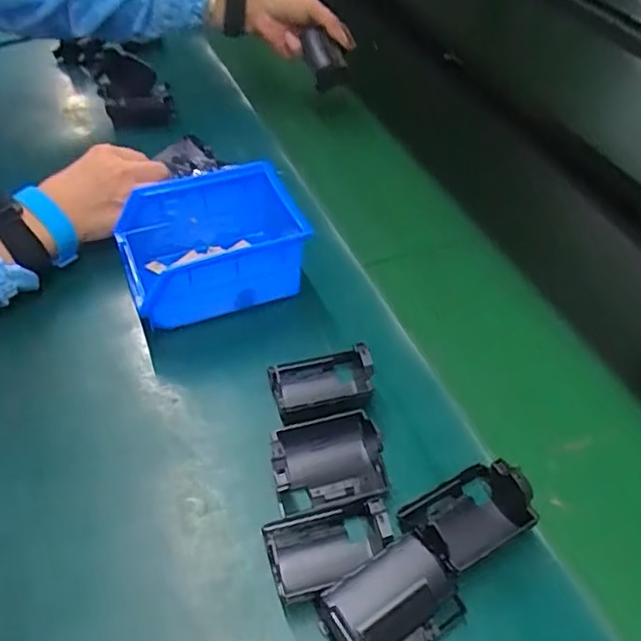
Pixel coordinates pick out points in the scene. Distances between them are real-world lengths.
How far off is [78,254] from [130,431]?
0.627ft

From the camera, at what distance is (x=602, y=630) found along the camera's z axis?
357 mm

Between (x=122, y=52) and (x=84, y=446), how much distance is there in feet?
1.890

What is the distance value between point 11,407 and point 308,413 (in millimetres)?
220

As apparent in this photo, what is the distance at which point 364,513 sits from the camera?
1.273 ft

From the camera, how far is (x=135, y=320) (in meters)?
0.512

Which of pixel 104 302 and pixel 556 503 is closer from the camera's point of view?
pixel 556 503

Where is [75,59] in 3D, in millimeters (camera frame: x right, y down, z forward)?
(-328, -349, 833)

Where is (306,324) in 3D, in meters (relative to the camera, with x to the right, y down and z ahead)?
(-0.011, 0.004, 0.501)

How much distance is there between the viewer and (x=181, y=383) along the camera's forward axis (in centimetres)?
46.8

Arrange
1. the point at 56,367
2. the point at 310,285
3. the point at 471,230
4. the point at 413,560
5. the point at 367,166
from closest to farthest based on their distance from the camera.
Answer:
1. the point at 413,560
2. the point at 56,367
3. the point at 310,285
4. the point at 471,230
5. the point at 367,166

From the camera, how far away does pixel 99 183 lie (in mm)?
522

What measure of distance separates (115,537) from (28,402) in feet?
0.447

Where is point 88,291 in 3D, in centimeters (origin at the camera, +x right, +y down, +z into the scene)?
(-20.2, -2.5, 53.9)

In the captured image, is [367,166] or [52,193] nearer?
[52,193]

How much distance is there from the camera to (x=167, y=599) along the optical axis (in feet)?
1.165

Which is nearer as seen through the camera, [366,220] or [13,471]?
[13,471]

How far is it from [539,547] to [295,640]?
0.155m

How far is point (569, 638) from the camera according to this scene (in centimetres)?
35.2

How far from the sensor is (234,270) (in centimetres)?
47.3

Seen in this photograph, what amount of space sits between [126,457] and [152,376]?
6.9cm

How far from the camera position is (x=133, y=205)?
51.6cm

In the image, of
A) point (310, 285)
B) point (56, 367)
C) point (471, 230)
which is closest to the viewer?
point (56, 367)
